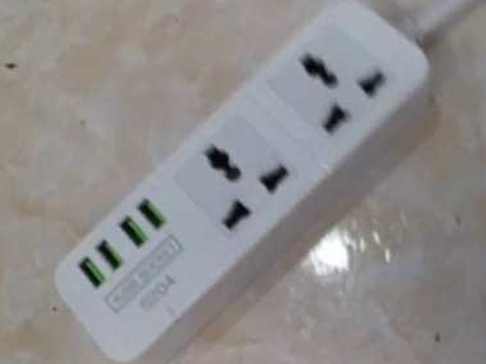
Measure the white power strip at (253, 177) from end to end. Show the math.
Real size: about 15.8 cm
Endpoints: (90, 334), (401, 35)
Size in pixels = sqrt((401 - 90)^2 + (334 - 35)^2) = 431 px
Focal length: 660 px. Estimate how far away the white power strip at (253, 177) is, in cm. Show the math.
Depth = focal length * real size / size in pixels = 660 * 15.8 / 431 = 24.2 cm
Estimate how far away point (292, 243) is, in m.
0.257
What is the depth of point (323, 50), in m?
0.240
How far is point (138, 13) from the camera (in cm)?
30.6
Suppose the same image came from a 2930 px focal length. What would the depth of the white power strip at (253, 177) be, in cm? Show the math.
Depth = focal length * real size / size in pixels = 2930 * 15.8 / 431 = 107.4 cm
